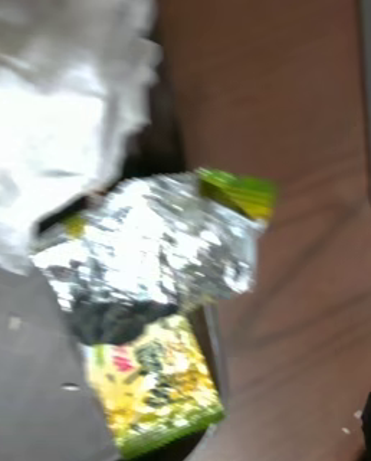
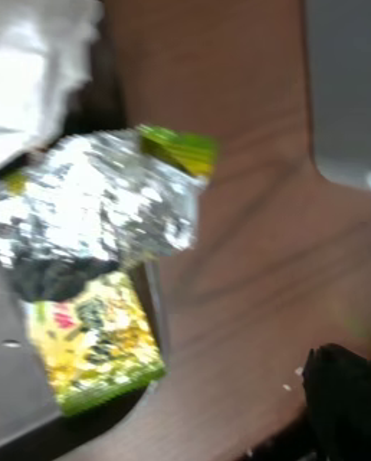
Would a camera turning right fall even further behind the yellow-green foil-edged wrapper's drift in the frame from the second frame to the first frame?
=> No.
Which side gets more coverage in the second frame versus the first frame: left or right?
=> Right.
